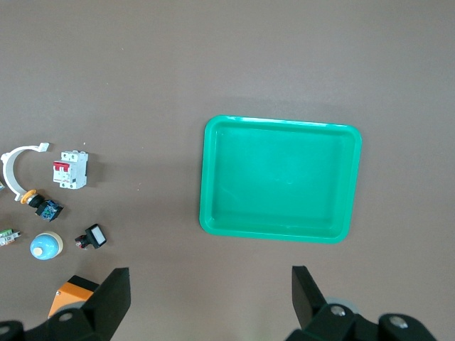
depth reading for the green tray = 62.0 centimetres
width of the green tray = 33.3 centimetres
